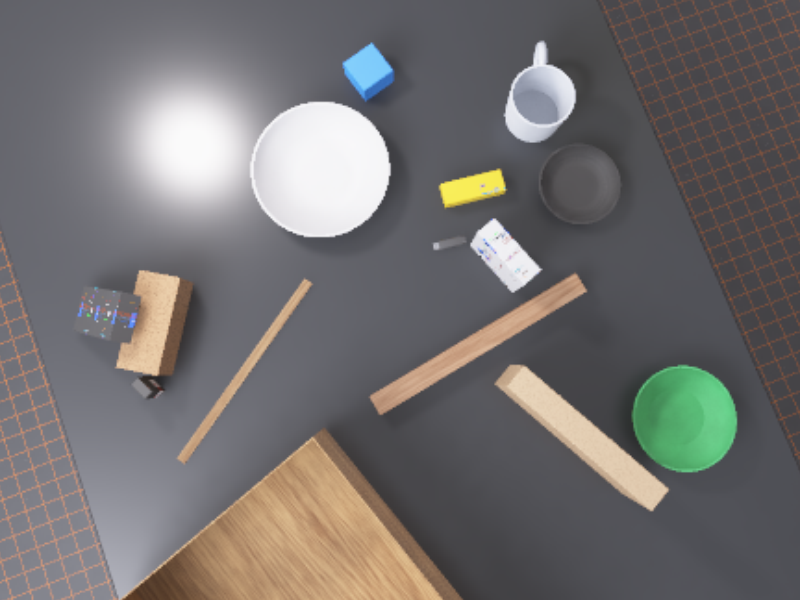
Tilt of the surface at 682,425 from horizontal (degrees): 0
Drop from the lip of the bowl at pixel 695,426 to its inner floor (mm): 30
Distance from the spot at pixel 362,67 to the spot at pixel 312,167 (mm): 137
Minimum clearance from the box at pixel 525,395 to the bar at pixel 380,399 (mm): 29
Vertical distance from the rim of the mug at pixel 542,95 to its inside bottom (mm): 79
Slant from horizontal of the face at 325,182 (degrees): 0
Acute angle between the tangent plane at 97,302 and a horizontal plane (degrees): 49
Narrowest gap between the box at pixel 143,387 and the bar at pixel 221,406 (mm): 59
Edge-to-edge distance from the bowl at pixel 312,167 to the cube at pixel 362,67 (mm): 26
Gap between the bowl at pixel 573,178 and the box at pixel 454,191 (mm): 41
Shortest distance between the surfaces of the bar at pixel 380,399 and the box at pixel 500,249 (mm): 18
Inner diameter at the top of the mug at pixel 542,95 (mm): 70
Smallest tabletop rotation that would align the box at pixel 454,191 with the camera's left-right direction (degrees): 14
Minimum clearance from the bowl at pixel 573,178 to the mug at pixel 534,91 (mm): 20
